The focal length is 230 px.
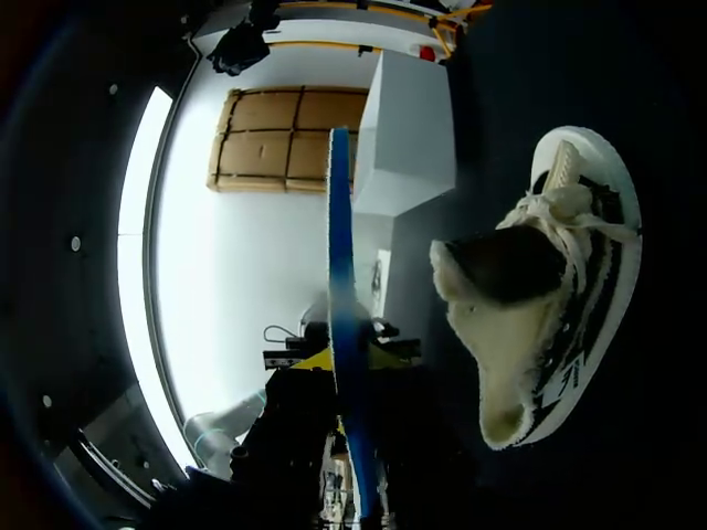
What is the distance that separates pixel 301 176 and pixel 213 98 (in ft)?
3.774

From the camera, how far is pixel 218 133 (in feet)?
4.096

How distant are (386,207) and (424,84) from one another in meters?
0.326

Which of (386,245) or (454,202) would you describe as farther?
(386,245)

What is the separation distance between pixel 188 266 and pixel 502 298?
1863 mm

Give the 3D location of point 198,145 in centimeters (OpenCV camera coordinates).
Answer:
(-120.6, -90.0, 133.5)

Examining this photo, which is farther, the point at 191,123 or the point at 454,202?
the point at 191,123

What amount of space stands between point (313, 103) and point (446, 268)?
64.93 inches

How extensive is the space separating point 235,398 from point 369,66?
113.37 inches

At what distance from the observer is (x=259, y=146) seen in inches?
51.42

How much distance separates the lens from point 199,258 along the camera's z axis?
1.425 m

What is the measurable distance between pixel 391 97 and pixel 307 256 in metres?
1.261

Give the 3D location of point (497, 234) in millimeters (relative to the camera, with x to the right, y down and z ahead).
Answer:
(72, -14, 103)

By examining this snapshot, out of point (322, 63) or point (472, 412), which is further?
point (322, 63)

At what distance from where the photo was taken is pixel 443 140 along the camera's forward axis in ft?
1.117

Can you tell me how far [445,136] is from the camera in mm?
341

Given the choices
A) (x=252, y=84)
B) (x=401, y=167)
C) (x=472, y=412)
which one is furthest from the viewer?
(x=252, y=84)

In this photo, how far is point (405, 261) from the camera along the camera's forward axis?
591mm

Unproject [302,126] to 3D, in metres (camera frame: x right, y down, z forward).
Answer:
(-0.344, -0.884, 1.316)

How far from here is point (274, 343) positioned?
1540 millimetres

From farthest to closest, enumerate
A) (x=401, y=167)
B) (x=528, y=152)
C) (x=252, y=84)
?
(x=252, y=84) > (x=401, y=167) > (x=528, y=152)

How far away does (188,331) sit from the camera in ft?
4.761

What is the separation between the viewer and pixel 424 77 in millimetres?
332
